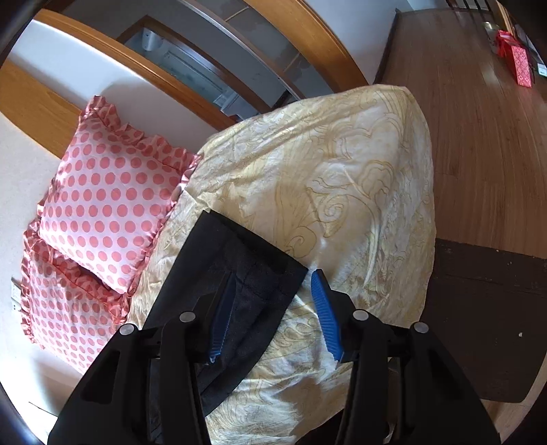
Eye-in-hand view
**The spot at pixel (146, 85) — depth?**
47.8 centimeters

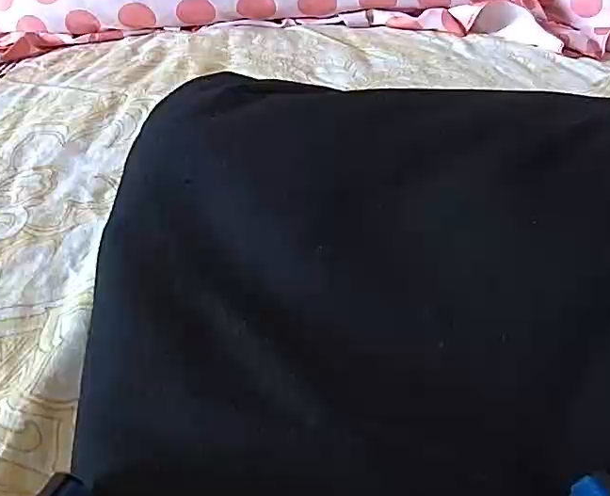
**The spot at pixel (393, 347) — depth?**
13.1 centimeters

